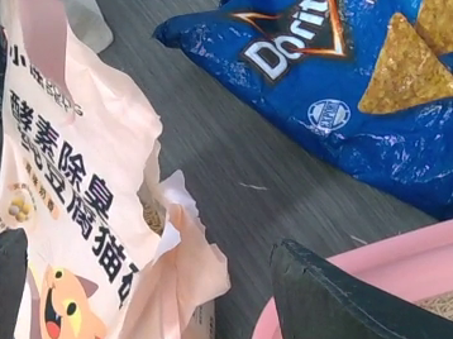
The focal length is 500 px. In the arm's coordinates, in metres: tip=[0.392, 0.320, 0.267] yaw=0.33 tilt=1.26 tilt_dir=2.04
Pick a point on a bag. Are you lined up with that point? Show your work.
Bag: at (409, 73)
Going straight down, the gripper lands at: (286, 318)
Gap right in the image ≈ 0.103 m
Gap up in the image ≈ 0.156 m
Image right, in the arm's axes = (cos(yaw), sin(yaw)) = (cos(0.33), sin(0.33)) = (0.946, 0.324)
Image up, in the arm's axes = (-sin(yaw), cos(yaw)) = (-0.324, 0.946)
Move = gap right * image right + gap up * image up = 0.103 * (0.946, 0.324) + 0.156 * (-0.324, 0.946) = (0.047, 0.181) m
Target = tip + move = (0.392, 0.320) + (0.047, 0.181) = (0.439, 0.501) m
Length of the move = sqrt(0.047^2 + 0.181^2) = 0.187 m
Lined up (within 0.02 m)? 0.187 >= 0.02, so no
